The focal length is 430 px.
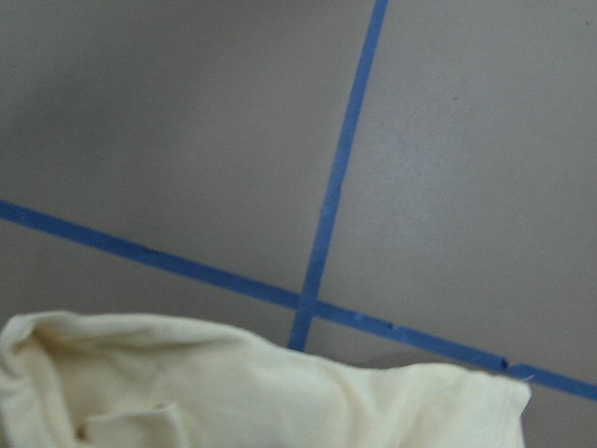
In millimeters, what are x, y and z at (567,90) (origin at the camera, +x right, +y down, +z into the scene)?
(220, -109, 354)

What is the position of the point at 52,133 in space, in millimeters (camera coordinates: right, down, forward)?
(-150, -54, 262)

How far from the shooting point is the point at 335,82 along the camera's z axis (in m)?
0.314

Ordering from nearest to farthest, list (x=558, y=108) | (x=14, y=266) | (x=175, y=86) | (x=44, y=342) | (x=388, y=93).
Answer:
(x=44, y=342) < (x=14, y=266) < (x=175, y=86) < (x=388, y=93) < (x=558, y=108)

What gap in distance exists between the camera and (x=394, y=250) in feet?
0.904

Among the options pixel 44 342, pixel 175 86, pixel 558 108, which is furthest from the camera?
pixel 558 108

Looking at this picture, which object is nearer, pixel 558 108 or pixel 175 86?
pixel 175 86

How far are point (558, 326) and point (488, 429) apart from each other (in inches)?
3.51

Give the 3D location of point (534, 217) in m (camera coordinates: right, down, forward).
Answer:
(0.166, -0.003, 0.305)

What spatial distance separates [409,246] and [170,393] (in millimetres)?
165

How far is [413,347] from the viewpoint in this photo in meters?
0.259

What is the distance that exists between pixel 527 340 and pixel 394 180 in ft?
0.433

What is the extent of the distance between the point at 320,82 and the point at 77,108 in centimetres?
16.2

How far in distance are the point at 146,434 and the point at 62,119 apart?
0.192 m

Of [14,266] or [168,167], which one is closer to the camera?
[14,266]

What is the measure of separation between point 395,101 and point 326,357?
0.617 ft

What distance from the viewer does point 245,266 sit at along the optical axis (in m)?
0.255

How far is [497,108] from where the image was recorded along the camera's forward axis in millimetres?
332

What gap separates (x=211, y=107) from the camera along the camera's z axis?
288mm

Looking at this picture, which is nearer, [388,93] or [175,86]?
[175,86]

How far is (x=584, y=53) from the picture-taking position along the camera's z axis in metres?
0.373

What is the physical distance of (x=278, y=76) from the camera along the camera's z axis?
0.307m

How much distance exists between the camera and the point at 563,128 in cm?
33.9
